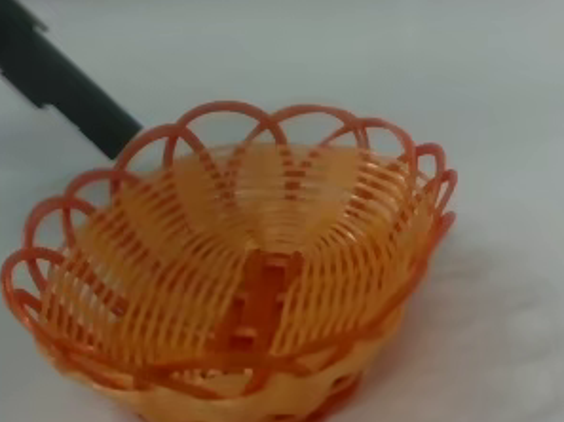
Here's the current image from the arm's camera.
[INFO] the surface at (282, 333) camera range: 34.3 cm
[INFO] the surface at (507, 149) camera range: 48.0 cm
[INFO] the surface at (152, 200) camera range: 37.8 cm
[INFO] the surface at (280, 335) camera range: 34.2 cm
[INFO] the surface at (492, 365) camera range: 33.7 cm
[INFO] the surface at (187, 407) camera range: 29.7 cm
